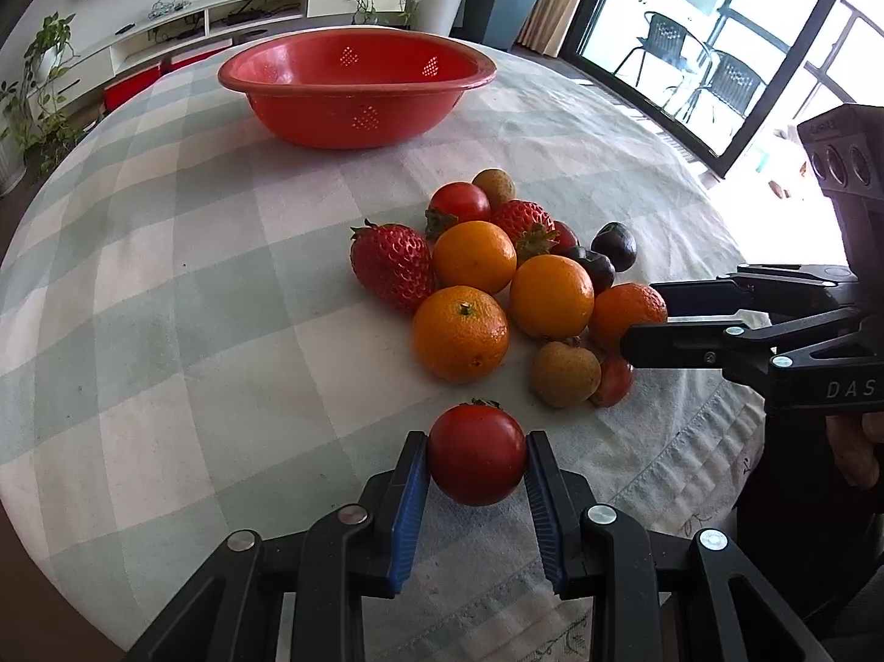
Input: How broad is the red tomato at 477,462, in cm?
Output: Around 3.2 cm.
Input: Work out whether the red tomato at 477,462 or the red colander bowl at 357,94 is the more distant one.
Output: The red colander bowl.
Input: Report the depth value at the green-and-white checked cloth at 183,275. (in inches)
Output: Around 5.6 in.
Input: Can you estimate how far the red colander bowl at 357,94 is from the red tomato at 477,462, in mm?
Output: Around 174 mm.
